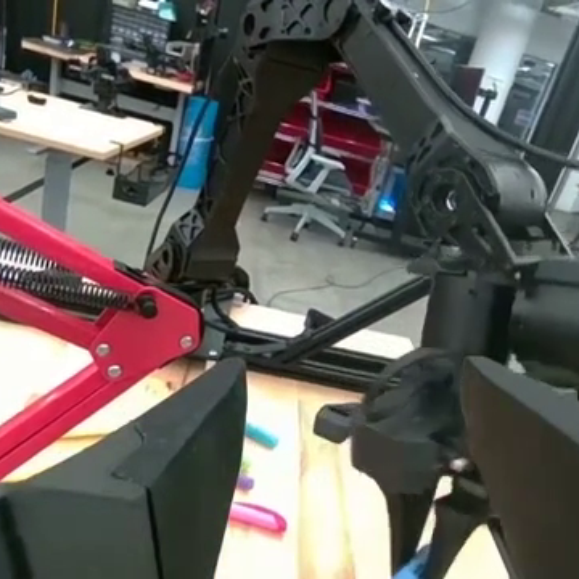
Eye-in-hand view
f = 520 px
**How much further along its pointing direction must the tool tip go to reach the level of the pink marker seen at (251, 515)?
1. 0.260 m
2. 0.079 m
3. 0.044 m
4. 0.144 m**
1.

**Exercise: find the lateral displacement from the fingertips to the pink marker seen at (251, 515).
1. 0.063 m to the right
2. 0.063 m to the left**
2.

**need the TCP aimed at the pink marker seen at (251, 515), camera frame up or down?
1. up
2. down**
2.

